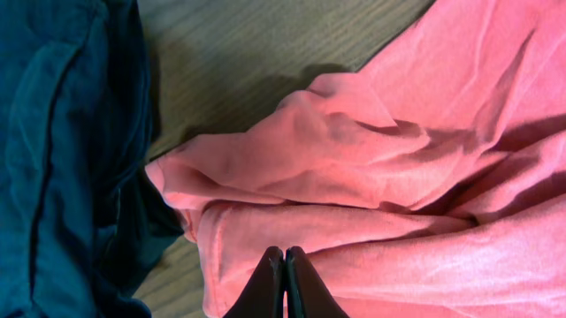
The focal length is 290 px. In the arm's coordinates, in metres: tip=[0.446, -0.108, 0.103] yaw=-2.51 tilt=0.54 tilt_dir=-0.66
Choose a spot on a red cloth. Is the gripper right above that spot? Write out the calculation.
Red cloth: pixel (398, 172)
Where the gripper would land: (304, 224)
Gap right in the image ~ 0.055 m
Gap up in the image ~ 0.031 m
Image right, in the arm's axes = (cos(yaw), sin(yaw)) = (cos(-2.51), sin(-2.51)) = (-0.807, -0.590)
Image up, in the arm's axes = (-sin(yaw), cos(yaw)) = (0.590, -0.807)
Move = gap right * image right + gap up * image up = 0.055 * (-0.807, -0.590) + 0.031 * (0.590, -0.807) = (-0.026, -0.057) m
Target = tip + move = (0.446, -0.108) + (-0.026, -0.057) = (0.420, -0.165) m
Length of the move = sqrt((-0.026)**2 + (-0.057)**2) = 0.063 m
Lined up (within 0.02 m)? 0.063 >= 0.02, so no
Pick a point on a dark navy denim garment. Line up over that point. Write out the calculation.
Dark navy denim garment: pixel (89, 228)
Where the gripper would land: (304, 224)
Gap right in the image ~ -0.103 m
Gap up in the image ~ 0.001 m
Image right, in the arm's axes = (cos(yaw), sin(yaw)) = (cos(-2.51), sin(-2.51)) = (-0.807, -0.590)
Image up, in the arm's axes = (-sin(yaw), cos(yaw)) = (0.590, -0.807)
Move = gap right * image right + gap up * image up = -0.103 * (-0.807, -0.590) + 0.001 * (0.590, -0.807) = (0.084, 0.060) m
Target = tip + move = (0.446, -0.108) + (0.084, 0.060) = (0.530, -0.048) m
Length of the move = sqrt(0.084**2 + 0.060**2) = 0.103 m
Lined up already (within 0.02 m)? 0.103 >= 0.02, so no
